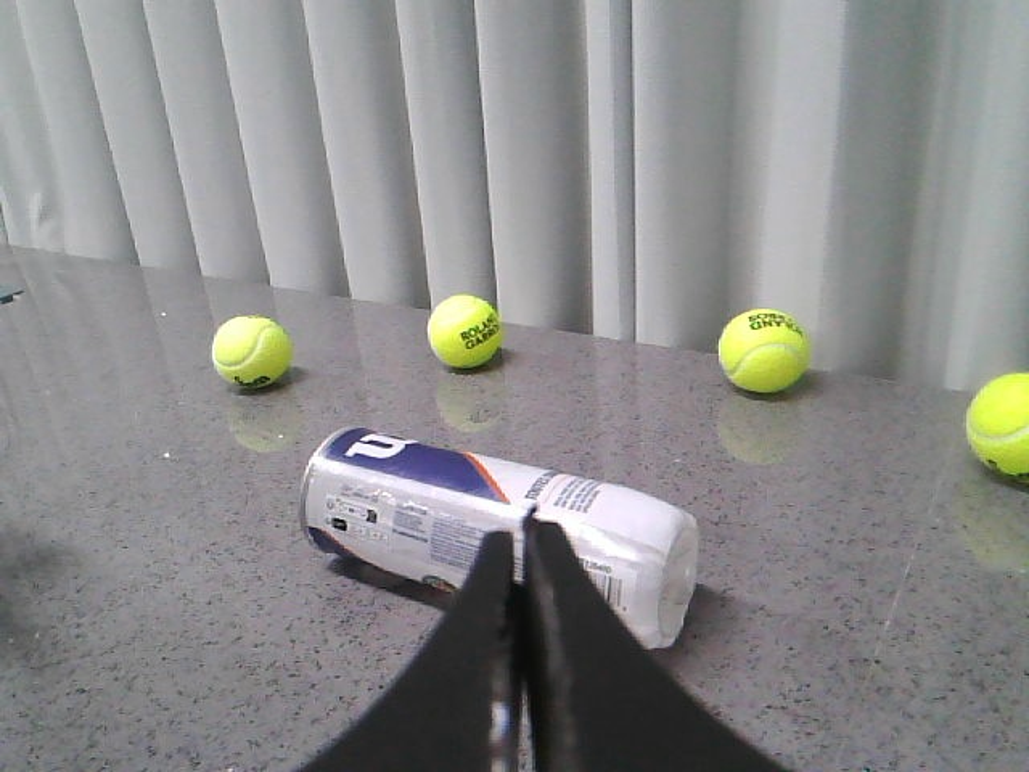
Question: To end up at the tennis can at 402,505, should the ball at 762,346 be nudged left or right?
Answer: left

Question: So the gripper opens to 0.05 m. Is the ball at 762,346 narrow enough for it? (Y/N)
Answer: N.

Question: In the wrist camera image, which vertical direction is the tennis can at 402,505 from the ball at 762,346? Reply with down or up.
Answer: down

Question: With the camera as the reference point, is the tennis can at 402,505 closer or farther than the ball at 762,346?
Answer: closer

